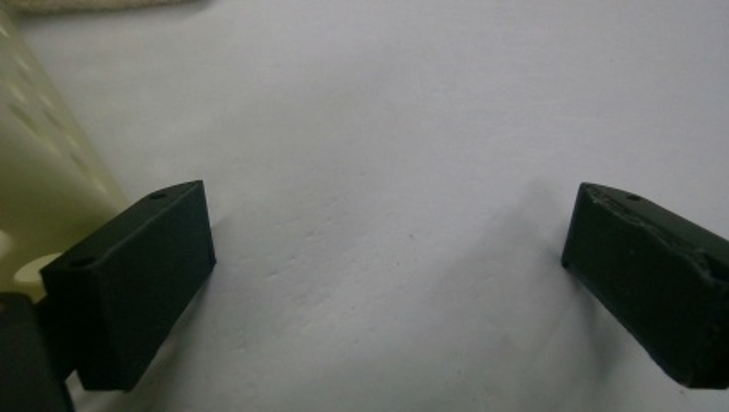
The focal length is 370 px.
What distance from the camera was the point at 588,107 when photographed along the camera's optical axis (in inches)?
4.76

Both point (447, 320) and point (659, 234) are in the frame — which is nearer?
point (659, 234)

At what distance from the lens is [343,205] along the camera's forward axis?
0.10 metres

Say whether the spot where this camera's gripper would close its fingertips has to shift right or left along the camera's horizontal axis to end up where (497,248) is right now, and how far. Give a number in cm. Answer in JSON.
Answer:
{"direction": "right", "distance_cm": 2.6}

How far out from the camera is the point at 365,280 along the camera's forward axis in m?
0.10

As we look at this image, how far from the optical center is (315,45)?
0.13m

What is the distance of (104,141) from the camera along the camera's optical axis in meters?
0.11

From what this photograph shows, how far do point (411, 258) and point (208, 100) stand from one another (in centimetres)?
8.0

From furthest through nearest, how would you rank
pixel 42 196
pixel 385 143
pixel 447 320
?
1. pixel 385 143
2. pixel 447 320
3. pixel 42 196

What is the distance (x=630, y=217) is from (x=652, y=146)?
66mm

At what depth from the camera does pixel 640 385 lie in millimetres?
87

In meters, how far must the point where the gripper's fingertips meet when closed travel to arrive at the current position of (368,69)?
0.05

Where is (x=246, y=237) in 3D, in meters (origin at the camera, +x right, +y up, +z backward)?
(-0.031, -0.008, -0.099)

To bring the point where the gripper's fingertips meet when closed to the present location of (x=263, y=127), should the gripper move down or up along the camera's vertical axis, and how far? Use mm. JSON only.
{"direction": "up", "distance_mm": 26}

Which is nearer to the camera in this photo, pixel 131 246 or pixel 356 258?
pixel 131 246

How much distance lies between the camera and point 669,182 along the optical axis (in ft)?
0.36

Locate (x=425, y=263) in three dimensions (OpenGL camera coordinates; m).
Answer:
(0.016, -0.015, -0.098)

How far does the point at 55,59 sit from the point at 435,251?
13.7 centimetres

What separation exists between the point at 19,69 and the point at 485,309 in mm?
129

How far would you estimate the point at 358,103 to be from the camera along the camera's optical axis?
0.12 meters

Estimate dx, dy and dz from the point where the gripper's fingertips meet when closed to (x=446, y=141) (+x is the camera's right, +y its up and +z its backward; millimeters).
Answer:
(15, 22, -2)

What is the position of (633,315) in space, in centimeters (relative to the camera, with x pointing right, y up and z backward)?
(5.0, -2.0, -6.9)

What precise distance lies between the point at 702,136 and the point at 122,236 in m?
0.16

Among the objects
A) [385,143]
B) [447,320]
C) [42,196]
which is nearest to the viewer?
[42,196]

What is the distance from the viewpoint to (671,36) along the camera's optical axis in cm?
13.5

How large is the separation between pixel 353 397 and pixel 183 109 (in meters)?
0.10
